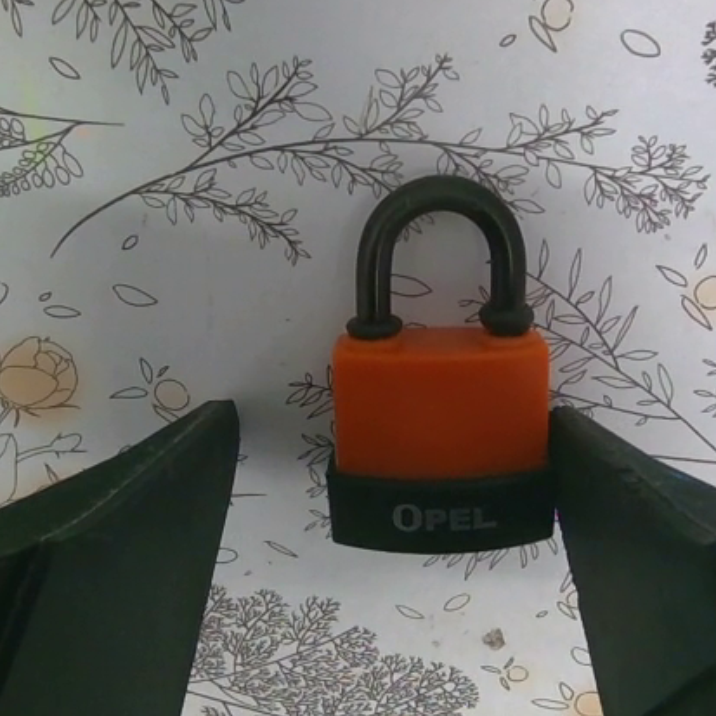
Input: Based on the image, is the orange OPEL padlock more than 6.1 centimeters across? Reply YES or NO.
Output: NO
Input: To move the orange OPEL padlock at column 437, row 467 onto the spot where the shackle at column 507, row 316 is, which way and how far in camera left/right, up/down and forward/back? (in centimeters)
Output: right: 1.3 centimeters, up: 2.9 centimeters, back: 0.1 centimeters
